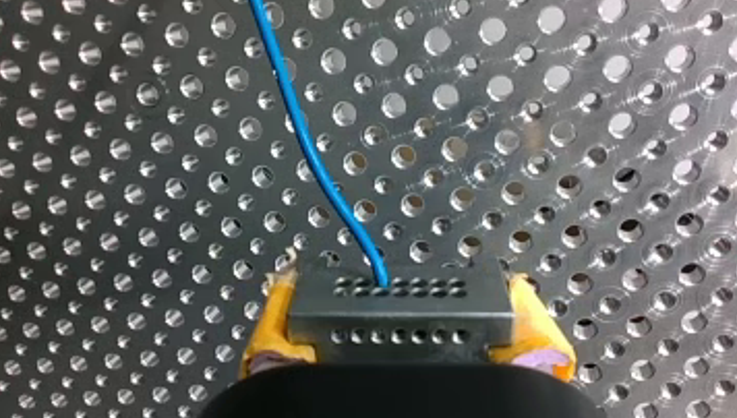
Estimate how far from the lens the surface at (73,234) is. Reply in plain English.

It's roughly 0.29 m from the lens.

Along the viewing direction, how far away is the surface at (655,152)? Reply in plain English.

About 0.22 m.

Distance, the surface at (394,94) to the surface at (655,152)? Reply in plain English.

Roughly 0.10 m in a straight line.

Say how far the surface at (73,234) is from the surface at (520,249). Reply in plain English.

Around 0.20 m.

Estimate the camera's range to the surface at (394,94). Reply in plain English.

It's about 0.23 m away.

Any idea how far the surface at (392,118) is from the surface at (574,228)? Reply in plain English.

They're about 0.08 m apart.

